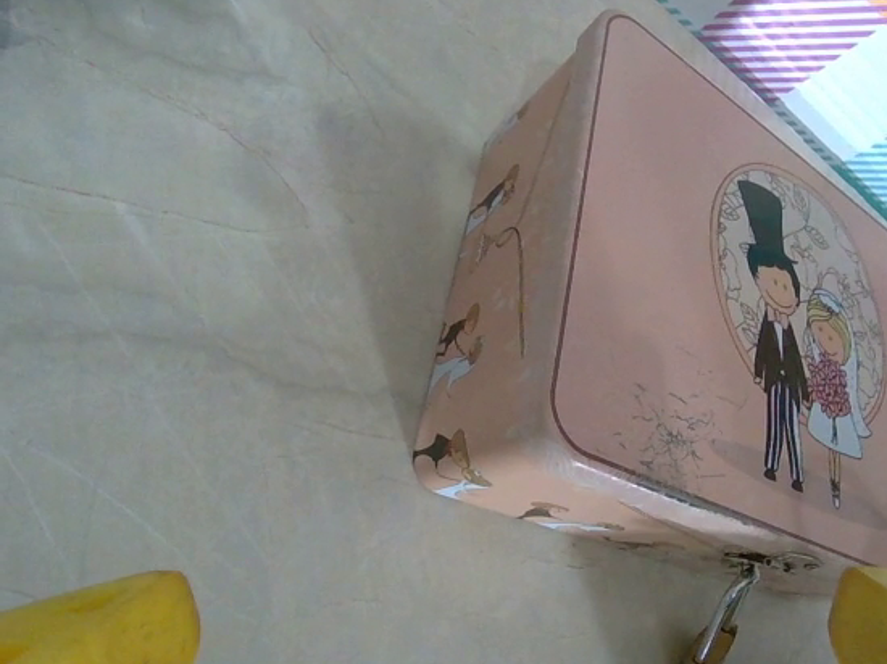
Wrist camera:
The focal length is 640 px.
If the padlock were knocked straight sideways toward the farther of the photo's left and right edges, which edge would it head for, right or left?
Left

If air were blown at the tin at (694,268) from the photo's middle outward, which way would the tin at (694,268) be pushed, right or left?
Right

